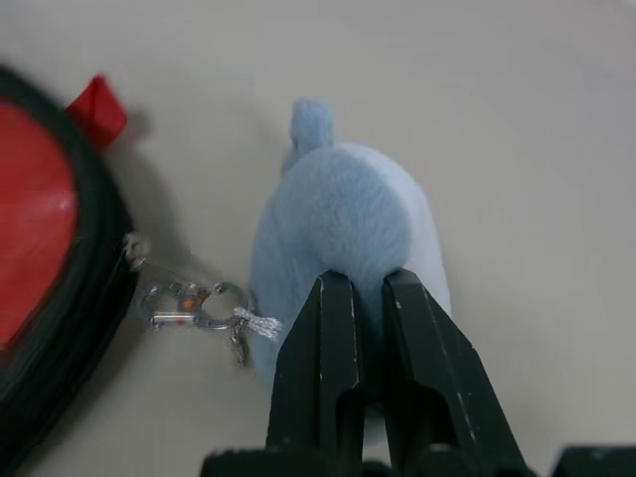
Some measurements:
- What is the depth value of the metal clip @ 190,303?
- ~13.8 centimetres
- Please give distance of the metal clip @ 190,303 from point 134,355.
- ~2.5 centimetres
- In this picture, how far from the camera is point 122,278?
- ~13.4 centimetres
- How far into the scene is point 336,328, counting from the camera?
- ~6.9 centimetres
